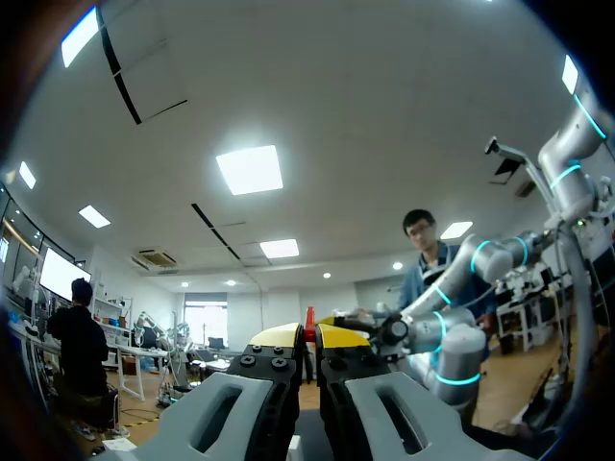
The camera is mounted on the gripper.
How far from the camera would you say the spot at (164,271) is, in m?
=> Roughly 3.80 m
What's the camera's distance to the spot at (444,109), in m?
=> Roughly 1.35 m
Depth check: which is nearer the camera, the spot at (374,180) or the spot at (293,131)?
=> The spot at (293,131)
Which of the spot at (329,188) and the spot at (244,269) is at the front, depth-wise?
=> The spot at (329,188)
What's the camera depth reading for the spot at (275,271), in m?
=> Roughly 4.20 m
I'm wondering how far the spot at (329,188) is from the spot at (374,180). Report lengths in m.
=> Roughly 0.55 m
